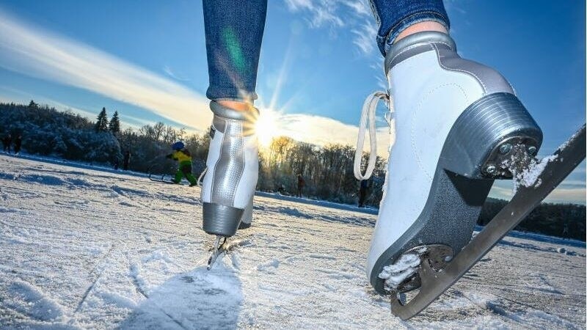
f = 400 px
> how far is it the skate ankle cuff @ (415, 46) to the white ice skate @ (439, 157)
about 12 centimetres
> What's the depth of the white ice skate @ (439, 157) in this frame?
about 40 centimetres
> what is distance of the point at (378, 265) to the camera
about 43 centimetres
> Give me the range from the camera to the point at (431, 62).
about 42 centimetres
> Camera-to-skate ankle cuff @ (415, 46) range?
about 43 centimetres
